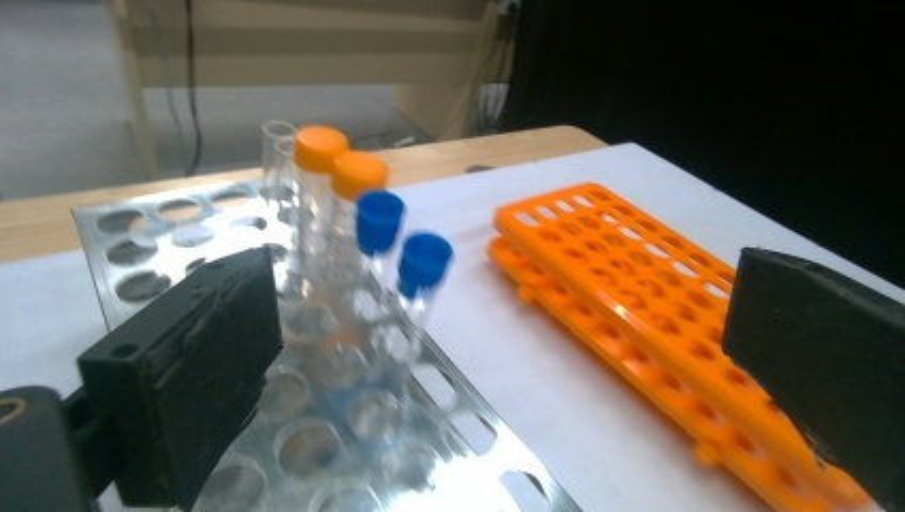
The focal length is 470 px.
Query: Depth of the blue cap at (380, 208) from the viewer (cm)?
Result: 15.2 centimeters
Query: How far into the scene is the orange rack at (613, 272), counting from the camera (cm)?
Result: 29.4 centimeters
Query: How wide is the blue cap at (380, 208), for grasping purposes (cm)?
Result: 1.4 centimeters
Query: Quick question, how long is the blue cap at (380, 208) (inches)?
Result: 0.8 inches
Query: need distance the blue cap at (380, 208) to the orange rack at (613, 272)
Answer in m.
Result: 0.191 meters
